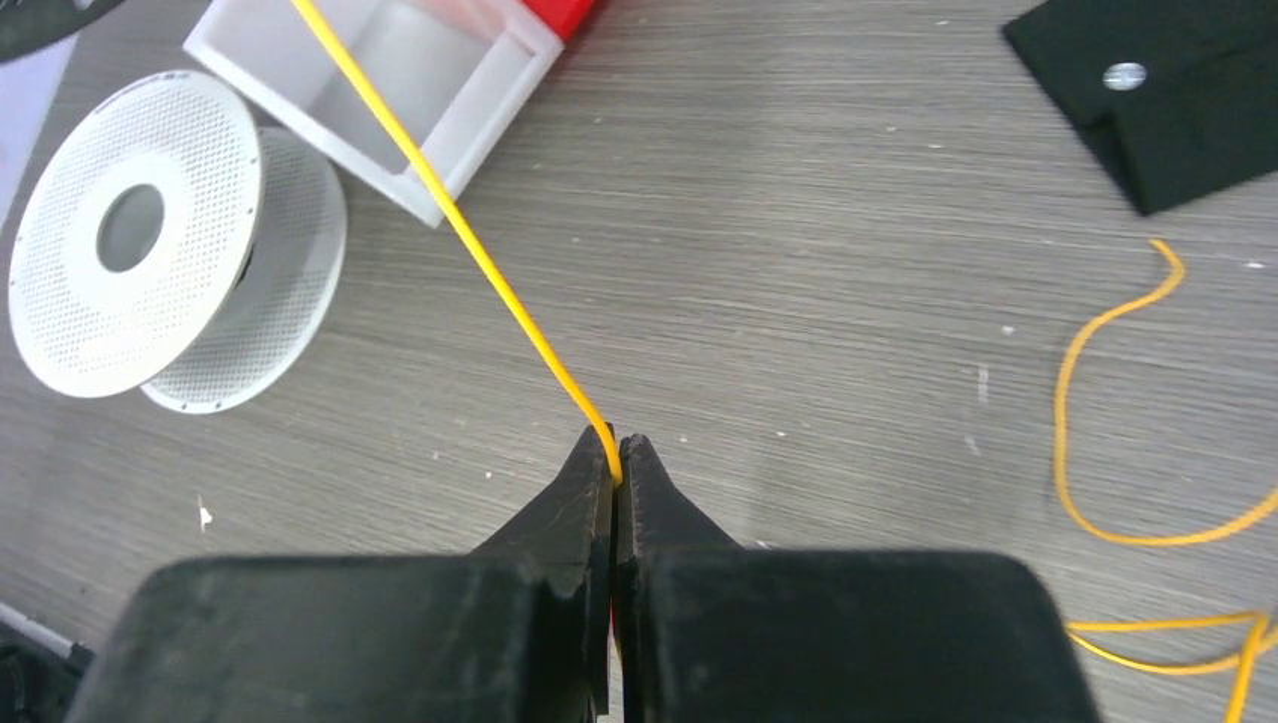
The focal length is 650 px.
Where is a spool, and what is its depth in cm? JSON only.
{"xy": [180, 247], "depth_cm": 35.2}
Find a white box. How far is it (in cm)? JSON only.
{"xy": [454, 56], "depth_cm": 40.3}
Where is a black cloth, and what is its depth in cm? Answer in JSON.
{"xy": [1177, 134], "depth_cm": 25.4}
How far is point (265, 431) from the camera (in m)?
0.392
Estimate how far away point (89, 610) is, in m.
0.410
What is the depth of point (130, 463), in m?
0.425
